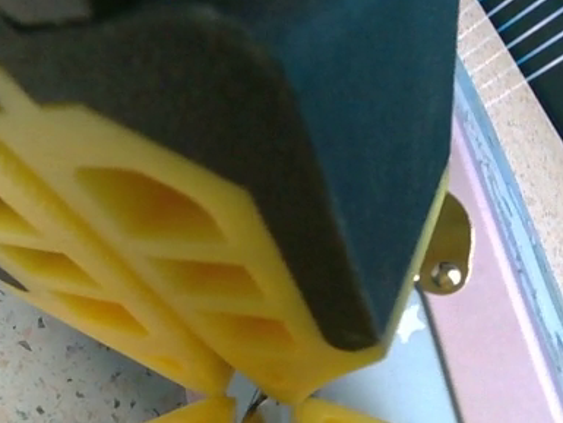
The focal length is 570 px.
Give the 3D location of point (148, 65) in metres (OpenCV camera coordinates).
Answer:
(-0.007, -0.008, 0.031)

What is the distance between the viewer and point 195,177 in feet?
0.123

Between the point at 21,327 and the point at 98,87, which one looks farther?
the point at 21,327

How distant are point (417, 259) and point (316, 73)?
0.120 feet

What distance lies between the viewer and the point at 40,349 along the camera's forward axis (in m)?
0.153

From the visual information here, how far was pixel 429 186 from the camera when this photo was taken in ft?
0.212

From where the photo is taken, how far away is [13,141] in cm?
4.0

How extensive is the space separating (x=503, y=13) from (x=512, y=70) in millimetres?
70

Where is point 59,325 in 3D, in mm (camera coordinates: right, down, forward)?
(-63, 32, 159)

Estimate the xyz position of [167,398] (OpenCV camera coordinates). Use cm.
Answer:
(-3.4, 5.6, 17.1)

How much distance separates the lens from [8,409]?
141mm

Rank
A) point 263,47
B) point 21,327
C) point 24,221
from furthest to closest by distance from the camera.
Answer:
point 21,327 > point 24,221 > point 263,47

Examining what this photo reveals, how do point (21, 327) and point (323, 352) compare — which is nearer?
point (323, 352)

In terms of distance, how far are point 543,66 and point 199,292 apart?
0.565m

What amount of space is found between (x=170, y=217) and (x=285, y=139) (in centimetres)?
1.8

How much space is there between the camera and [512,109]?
1.570 ft

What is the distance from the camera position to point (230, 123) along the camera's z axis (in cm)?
3.2

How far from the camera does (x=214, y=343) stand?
6.5 centimetres

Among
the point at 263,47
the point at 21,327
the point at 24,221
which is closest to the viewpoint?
the point at 263,47

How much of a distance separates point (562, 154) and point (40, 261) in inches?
20.66

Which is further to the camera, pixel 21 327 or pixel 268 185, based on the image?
pixel 21 327

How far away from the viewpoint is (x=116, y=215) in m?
0.047

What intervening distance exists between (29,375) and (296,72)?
145 mm
